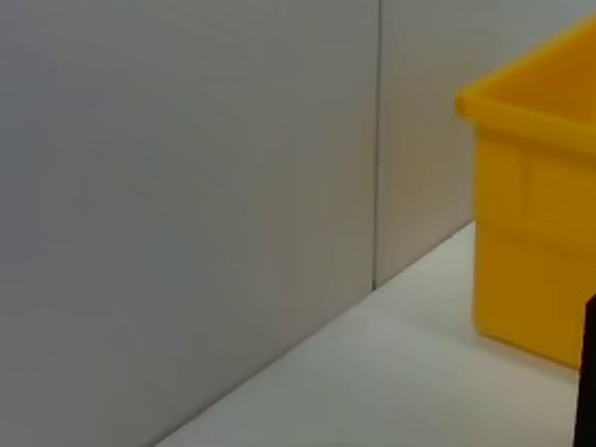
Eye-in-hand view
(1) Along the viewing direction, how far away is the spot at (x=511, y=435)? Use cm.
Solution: roughly 53.2 cm
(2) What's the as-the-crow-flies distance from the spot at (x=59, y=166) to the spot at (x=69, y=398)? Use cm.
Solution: roughly 9.1 cm
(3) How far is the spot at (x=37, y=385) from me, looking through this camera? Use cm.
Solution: roughly 46.3 cm
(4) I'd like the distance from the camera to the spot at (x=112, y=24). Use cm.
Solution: roughly 44.0 cm
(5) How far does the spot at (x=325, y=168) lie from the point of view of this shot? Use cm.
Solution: roughly 57.1 cm
